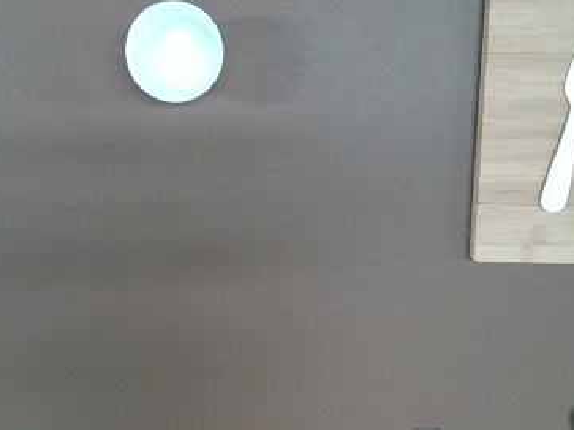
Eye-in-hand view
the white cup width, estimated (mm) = 76
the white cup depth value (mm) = 481
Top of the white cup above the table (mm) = 77
